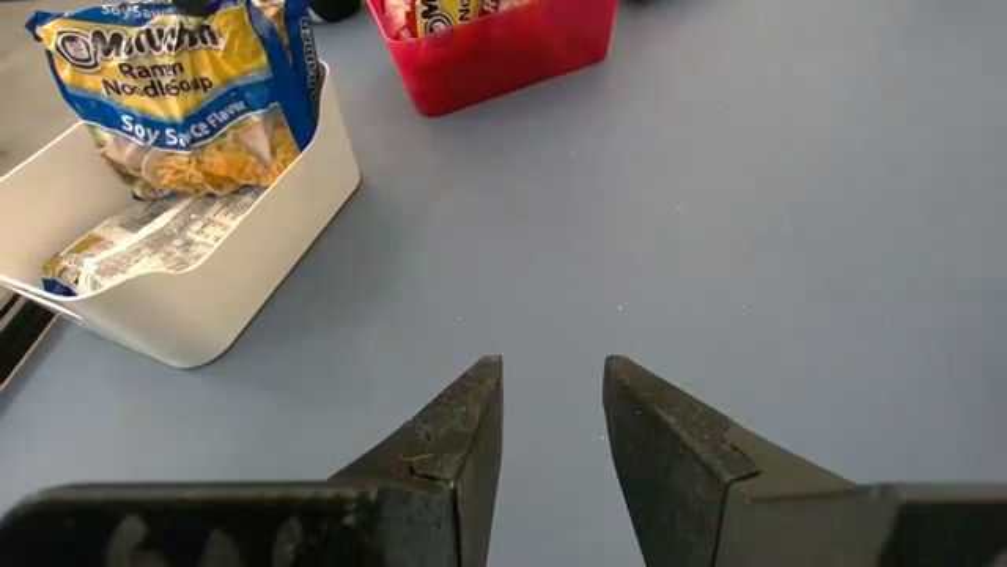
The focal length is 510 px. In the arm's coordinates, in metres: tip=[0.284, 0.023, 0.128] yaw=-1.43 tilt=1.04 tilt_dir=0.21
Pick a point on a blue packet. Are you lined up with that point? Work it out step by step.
Blue packet: at (180, 87)
Going straight down, the gripper lands at: (573, 535)
Error right in the picture ≈ -0.186 m
Error up in the picture ≈ 0.196 m
Picture right, in the arm's axes = (cos(yaw), sin(yaw)) = (cos(-1.43), sin(-1.43)) = (0.140, -0.990)
Picture up, in the arm's axes = (-sin(yaw), cos(yaw)) = (0.990, 0.140)
Move = error right × picture right + error up × picture up = -0.186 × (0.140, -0.990) + 0.196 × (0.990, 0.140) = (0.168, 0.212) m
Goal = tip + move = (0.284, 0.023) + (0.168, 0.212) = (0.452, 0.235) m
Distance to move = √(0.168² + 0.212²) = 0.270 m
Lined up (within 0.02 m)? 0.270 ≥ 0.02, so no
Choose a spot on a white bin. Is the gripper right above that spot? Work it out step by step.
White bin: at (236, 259)
Going straight down, the gripper lands at: (573, 535)
Error right in the picture ≈ -0.170 m
Error up in the picture ≈ 0.133 m
Picture right, in the arm's axes = (cos(yaw), sin(yaw)) = (cos(-1.43), sin(-1.43)) = (0.140, -0.990)
Picture up, in the arm's axes = (-sin(yaw), cos(yaw)) = (0.990, 0.140)
Move = error right × picture right + error up × picture up = -0.170 × (0.140, -0.990) + 0.133 × (0.990, 0.140) = (0.108, 0.187) m
Goal = tip + move = (0.284, 0.023) + (0.108, 0.187) = (0.392, 0.210) m
Distance to move = √(0.108² + 0.187²) = 0.216 m
Lined up (within 0.02 m)? 0.216 ≥ 0.02, so no
